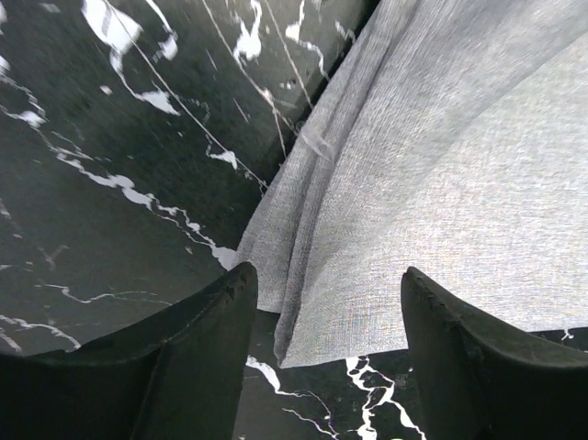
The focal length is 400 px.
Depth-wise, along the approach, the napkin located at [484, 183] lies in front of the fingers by 6.6 centimetres.
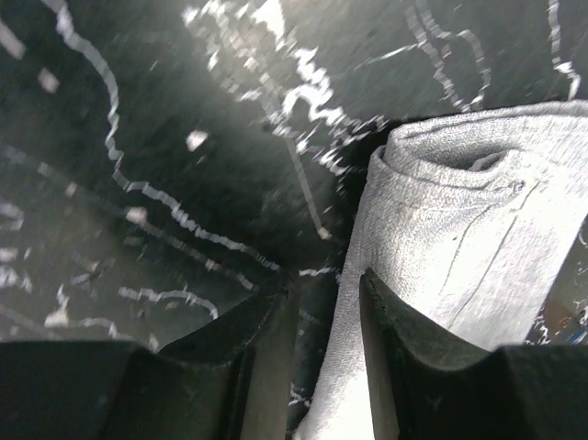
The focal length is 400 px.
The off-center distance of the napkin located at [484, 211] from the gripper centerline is 6.4 centimetres to the right.
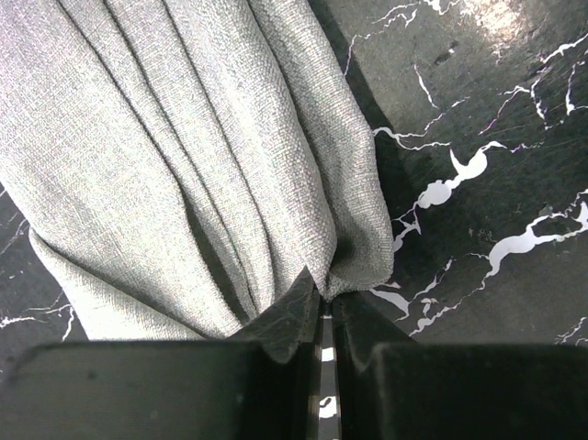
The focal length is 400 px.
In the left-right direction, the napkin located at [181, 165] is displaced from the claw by 5.8 centimetres to the left.
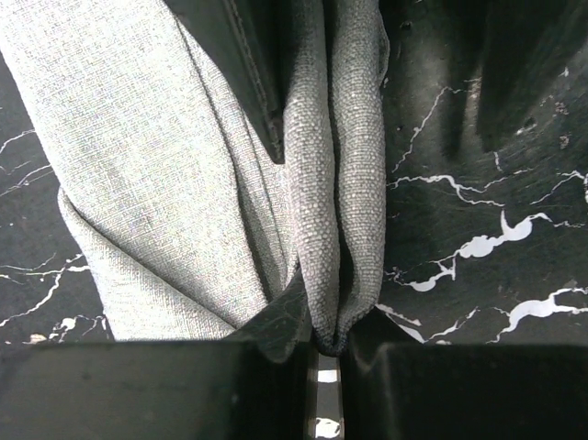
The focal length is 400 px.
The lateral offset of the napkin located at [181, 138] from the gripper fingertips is 5.8 centimetres to the left.
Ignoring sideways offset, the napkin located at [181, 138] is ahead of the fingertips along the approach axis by 4.4 centimetres.
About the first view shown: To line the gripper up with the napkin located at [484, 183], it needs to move 8.1 centimetres to the right.
